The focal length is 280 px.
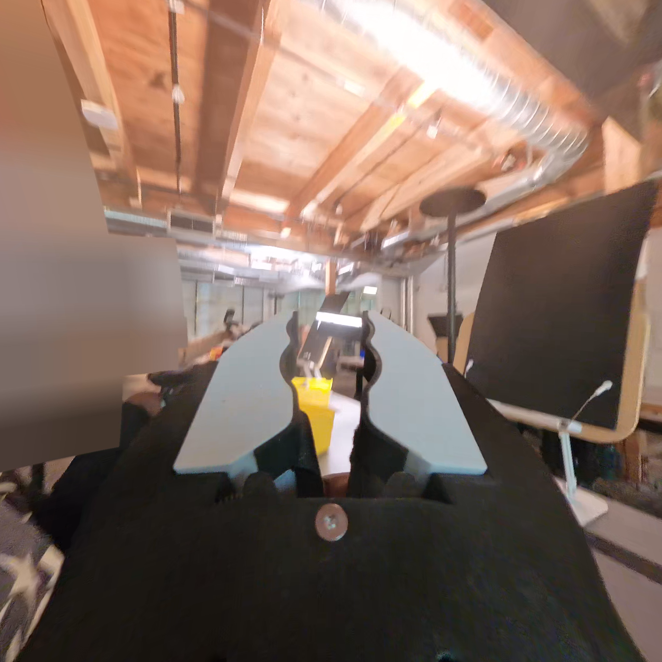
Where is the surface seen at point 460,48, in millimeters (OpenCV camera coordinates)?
(757, -1654, 1628)

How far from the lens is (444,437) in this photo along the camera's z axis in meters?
0.070

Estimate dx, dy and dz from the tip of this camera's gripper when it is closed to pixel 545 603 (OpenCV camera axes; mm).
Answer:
(32, 49, -103)

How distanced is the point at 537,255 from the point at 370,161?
12.798ft

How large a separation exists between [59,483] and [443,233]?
5.114 m

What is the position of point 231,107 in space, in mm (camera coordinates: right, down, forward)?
(-1079, -2414, 3003)

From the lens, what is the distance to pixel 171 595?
4.1 centimetres

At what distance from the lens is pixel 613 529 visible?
1.463ft

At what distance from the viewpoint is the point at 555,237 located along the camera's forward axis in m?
0.595

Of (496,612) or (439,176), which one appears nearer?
(496,612)

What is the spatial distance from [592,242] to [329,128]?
3.558m

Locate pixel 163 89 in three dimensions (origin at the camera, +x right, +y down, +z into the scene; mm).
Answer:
(-1673, -2414, 2776)

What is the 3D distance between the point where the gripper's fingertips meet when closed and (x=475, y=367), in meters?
0.626

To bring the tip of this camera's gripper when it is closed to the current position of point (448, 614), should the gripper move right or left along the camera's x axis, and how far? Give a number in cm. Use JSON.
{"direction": "right", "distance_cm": 1.7}

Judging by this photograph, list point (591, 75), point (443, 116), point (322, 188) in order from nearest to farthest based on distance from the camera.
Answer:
1. point (591, 75)
2. point (443, 116)
3. point (322, 188)

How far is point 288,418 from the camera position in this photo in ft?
0.243

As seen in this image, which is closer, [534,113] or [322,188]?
[534,113]

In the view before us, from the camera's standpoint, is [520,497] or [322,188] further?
[322,188]

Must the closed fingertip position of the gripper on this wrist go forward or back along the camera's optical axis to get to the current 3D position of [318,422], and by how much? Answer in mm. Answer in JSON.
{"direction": "forward", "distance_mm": 535}

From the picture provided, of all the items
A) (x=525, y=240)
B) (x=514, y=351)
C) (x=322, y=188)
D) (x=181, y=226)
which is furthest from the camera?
(x=181, y=226)

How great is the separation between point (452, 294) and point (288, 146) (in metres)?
3.089

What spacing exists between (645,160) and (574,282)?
2.618 metres

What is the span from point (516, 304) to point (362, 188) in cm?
455.8

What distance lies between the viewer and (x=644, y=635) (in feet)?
0.940

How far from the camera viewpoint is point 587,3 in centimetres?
158.3

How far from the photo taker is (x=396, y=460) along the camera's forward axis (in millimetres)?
67

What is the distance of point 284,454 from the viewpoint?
7.2cm
